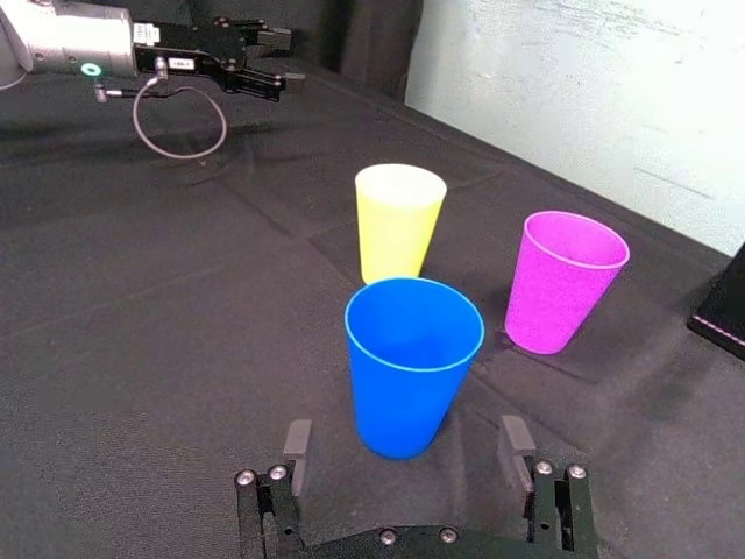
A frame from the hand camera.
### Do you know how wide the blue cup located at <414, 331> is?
5.6 centimeters wide.

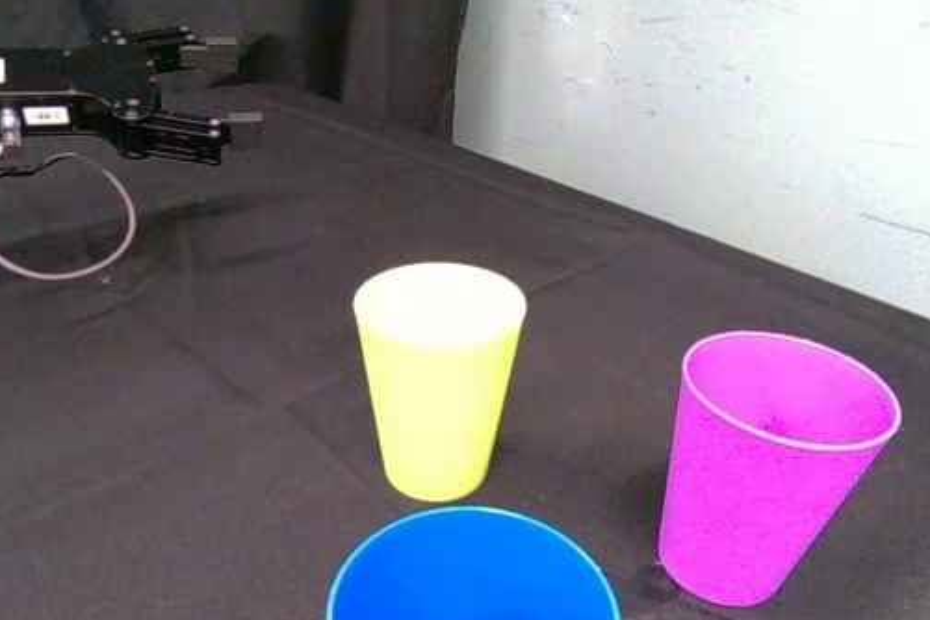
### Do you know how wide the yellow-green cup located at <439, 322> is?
5.3 centimeters wide.

